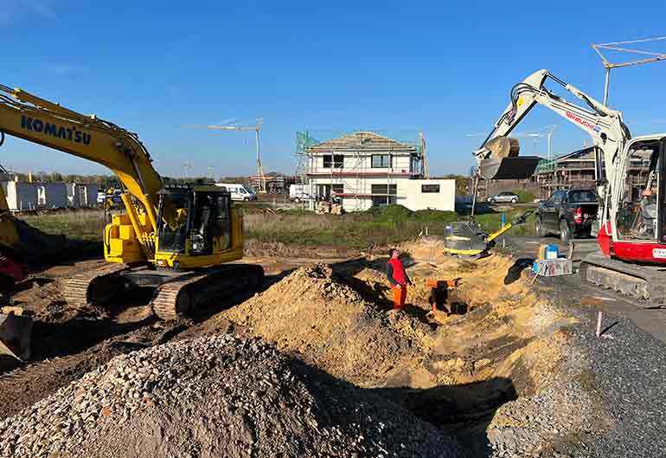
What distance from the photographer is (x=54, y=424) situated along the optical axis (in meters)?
3.89

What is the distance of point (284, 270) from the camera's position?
17.2 meters

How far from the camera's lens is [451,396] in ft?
22.2

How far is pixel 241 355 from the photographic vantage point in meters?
4.78

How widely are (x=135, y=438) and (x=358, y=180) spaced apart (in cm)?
3505

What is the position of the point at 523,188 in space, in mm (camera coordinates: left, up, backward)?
(-20891, 4453, -53781)

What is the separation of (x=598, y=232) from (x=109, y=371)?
10.2m

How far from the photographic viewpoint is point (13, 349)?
766 cm

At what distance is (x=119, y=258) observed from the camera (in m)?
11.1

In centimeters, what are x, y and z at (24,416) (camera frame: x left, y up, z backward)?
(265, -160, -421)

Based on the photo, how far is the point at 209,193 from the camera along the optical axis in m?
11.3

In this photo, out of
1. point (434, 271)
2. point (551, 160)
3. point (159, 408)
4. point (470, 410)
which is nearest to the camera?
point (159, 408)

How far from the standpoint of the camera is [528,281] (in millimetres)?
11172

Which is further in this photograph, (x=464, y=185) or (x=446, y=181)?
(x=464, y=185)

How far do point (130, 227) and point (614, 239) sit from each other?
10.4 metres

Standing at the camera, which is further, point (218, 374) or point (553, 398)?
point (553, 398)

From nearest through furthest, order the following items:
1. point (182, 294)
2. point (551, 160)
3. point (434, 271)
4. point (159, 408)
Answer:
point (159, 408) → point (182, 294) → point (434, 271) → point (551, 160)

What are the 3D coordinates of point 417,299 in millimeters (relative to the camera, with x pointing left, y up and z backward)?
(-2150, -1808, -12516)

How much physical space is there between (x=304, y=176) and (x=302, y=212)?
330 inches

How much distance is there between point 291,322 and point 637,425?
21.1ft

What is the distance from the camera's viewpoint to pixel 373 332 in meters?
9.00

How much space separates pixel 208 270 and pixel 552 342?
7.81 meters

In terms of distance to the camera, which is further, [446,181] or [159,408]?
[446,181]
